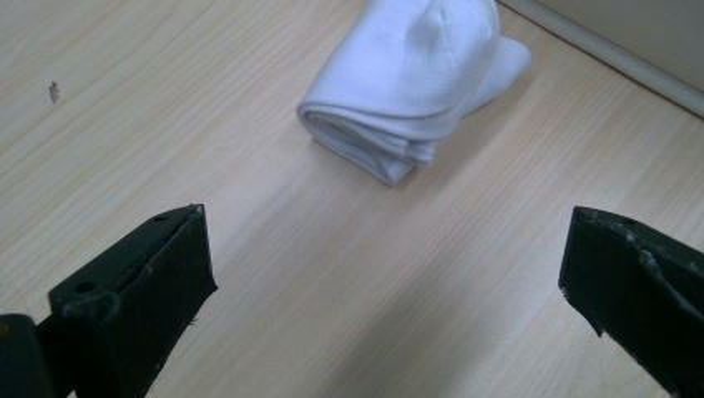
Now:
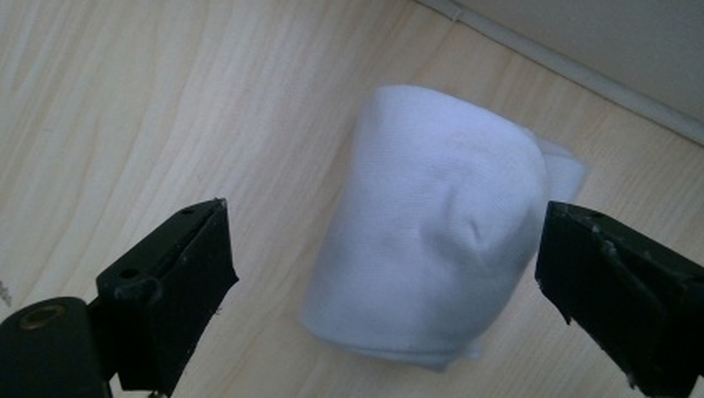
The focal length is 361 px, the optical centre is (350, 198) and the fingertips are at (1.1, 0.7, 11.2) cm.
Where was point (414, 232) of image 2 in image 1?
[401, 33]
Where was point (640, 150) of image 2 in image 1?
[573, 67]
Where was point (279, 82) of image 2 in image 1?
out of view
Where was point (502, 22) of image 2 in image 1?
out of view
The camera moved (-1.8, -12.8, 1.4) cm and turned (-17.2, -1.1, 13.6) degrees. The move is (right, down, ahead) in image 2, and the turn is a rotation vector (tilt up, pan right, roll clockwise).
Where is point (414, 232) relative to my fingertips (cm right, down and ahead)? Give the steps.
Match in image 1: (401, 33)
Lens distortion: small
Corrected for the turn = (401, 33) rotated by (17.2, 1.1, -13.6) degrees = (356, -135)
Parallax in y = -135 - 232 = -367 px
Pixels from centre = -135 - 198 = -333 px
Depth = (focal length × move down - pixels from centre × move ahead) / parallax = (361 × (-12.8) - (-333) × 1.4) / (-367) = (-4620.8 - (-466.2)) / (-367) = -4154.6 / (-367) = 11.3 cm
Right of the camera = (x - centre x) × depth / focal length = (414 - 350) × 11.3 / 361 = 2.0 cm
Down from the camera = (y - centre y) × depth / focal length = (232 - 198) × 11.3 / 361 = 1.1 cm
From the fingertips = (right, down, depth) - fingertips = (2.0, 1.1, 11.3) - (1.1, 0.7, 11.2) = (0.9, 0.4, 0.1) cm
Between the fingers? yes
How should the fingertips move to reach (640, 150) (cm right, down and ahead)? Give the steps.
Match in image 1: (573, 67)
Lens distortion: small
Corrected for the turn = (573, 67) rotated by (17.2, 1.1, -13.6) degrees = (571, -144)
Parallax in y = -144 - 150 = -294 px
Pixels from centre = -144 - 198 = -342 px
Depth = (focal length × move down - pixels from centre × move ahead) / parallax = (361 × (-12.8) - (-342) × 1.4) / (-294) = (-4620.8 - (-478.8)) / (-294) = -4142 / (-294) = 14.1 cm
Right of the camera ≈ 11.5 cm
Down from the camera ≈ -1.9 cm
From the fingertips = (right, down, depth) - fingertips = (11.5, -1.9, 14.1) - (1.1, 0.7, 11.2) = (10.4, -2.6, 2.9) cm
Between the fingers? no
